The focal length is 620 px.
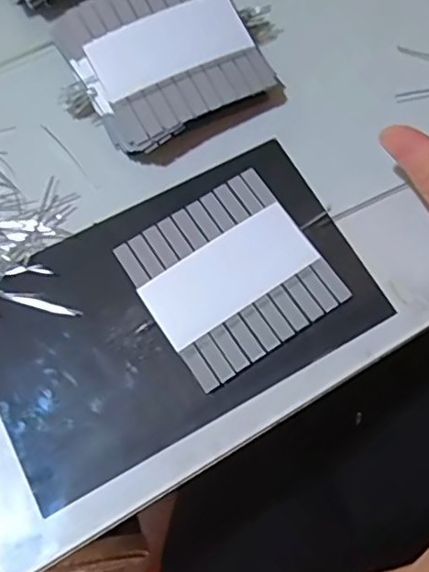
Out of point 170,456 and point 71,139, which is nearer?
point 170,456

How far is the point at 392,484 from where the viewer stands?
428 millimetres

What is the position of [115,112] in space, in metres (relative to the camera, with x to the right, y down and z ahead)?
(-0.047, -0.083, 0.290)

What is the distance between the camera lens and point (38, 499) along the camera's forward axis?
254 millimetres

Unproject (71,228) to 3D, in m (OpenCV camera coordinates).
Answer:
(-0.068, -0.027, 0.292)

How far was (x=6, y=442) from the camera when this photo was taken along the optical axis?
0.261m

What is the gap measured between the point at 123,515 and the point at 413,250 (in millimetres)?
180

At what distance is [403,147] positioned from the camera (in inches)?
10.39

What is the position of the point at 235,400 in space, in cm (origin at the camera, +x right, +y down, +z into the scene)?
(0.9, 4.9, 26.7)

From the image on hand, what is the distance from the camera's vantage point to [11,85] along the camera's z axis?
318mm

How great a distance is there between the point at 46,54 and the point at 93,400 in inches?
7.28

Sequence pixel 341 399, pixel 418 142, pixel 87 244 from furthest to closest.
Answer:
pixel 341 399 → pixel 87 244 → pixel 418 142

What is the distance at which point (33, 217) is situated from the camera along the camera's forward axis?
0.962 ft

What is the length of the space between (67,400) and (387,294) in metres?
0.150

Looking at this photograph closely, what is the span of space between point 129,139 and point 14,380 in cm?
12.1

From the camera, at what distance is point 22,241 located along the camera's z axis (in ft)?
0.943

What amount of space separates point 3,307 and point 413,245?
196 millimetres

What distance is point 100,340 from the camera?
27.2 centimetres

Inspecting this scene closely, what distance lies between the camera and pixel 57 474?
0.846ft

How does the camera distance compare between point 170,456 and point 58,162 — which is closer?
point 170,456

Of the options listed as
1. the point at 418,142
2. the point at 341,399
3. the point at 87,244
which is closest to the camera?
the point at 418,142

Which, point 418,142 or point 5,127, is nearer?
point 418,142

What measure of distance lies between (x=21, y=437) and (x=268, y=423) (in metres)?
0.103
